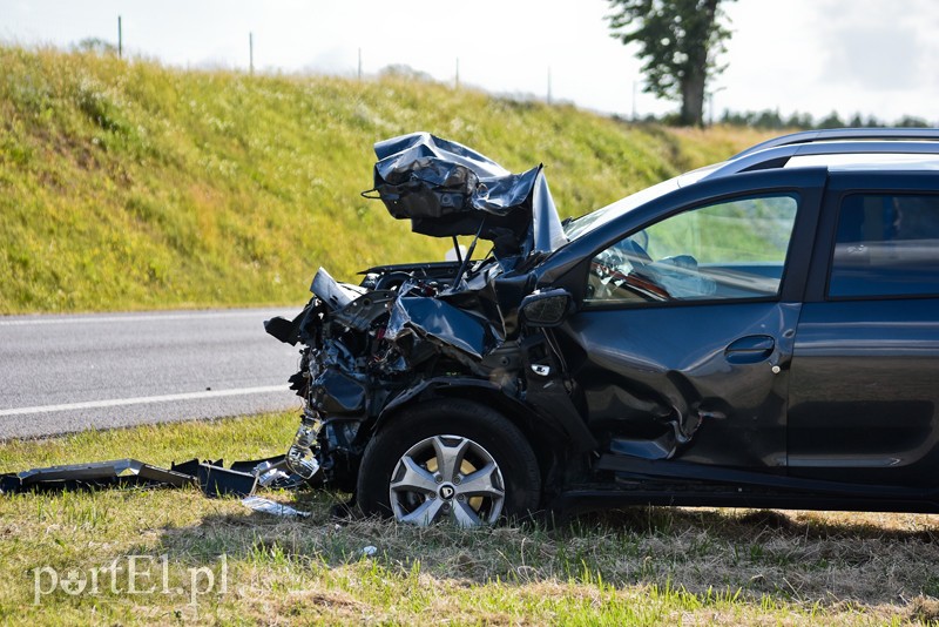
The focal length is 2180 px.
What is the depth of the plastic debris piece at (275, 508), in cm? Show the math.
Endpoints: (241, 500), (310, 516)
Physical span ≈ 35.2 cm
Span in pixels = sqrt((310 - 241)^2 + (516 - 500)^2) = 71 px
Distance = focal length * physical span / span in pixels = 2180 * 35.2 / 71 = 1080.8 cm
